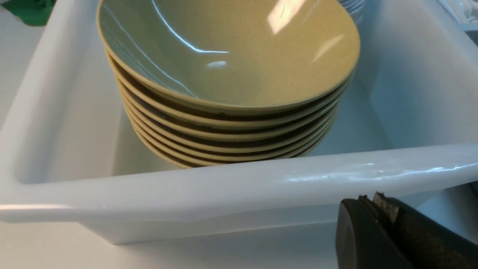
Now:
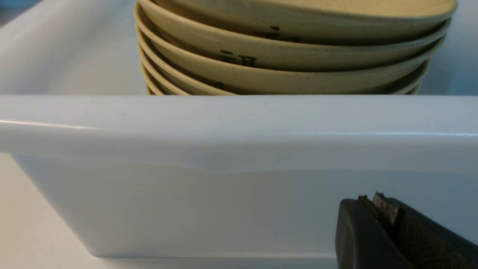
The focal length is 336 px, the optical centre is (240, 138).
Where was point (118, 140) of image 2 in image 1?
[133, 211]
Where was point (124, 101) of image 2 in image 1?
[131, 182]
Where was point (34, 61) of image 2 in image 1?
[45, 124]
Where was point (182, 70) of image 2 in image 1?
[160, 126]
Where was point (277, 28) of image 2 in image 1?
[223, 113]
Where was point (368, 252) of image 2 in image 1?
on the gripper
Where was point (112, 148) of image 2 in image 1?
[130, 215]
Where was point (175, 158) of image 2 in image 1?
[169, 216]
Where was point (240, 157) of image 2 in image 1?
[208, 212]
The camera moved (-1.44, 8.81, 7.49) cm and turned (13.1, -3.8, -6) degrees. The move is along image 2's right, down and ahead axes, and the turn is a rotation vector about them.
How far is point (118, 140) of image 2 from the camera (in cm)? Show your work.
Same point in image 1: (133, 211)
Lens distortion: small
Corrected for the turn = (133, 211) rotated by (-13.1, 3.8, 6) degrees = (138, 283)
Parallax in y = 283 - 140 = 143 px
Pixels from centre = 283 - 138 = 145 px
Depth = (focal length * move down - pixels from centre * move ahead) / parallax = (336 * 8.81 - 145 * 7.49) / 143 = (2960.16 - 1086.05) / 143 = 1874.11 / 143 = 13.1 cm
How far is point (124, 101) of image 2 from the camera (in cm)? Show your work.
Same point in image 1: (131, 182)
Lens distortion: small
Corrected for the turn = (131, 182) rotated by (-13.1, 3.8, 6) degrees = (142, 251)
Parallax in y = 251 - 101 = 150 px
Pixels from centre = 251 - 138 = 113 px
Depth = (focal length * move down - pixels from centre * move ahead) / parallax = (336 * 8.81 - 113 * 7.49) / 150 = (2960.16 - 846.37) / 150 = 2113.79 / 150 = 14.1 cm
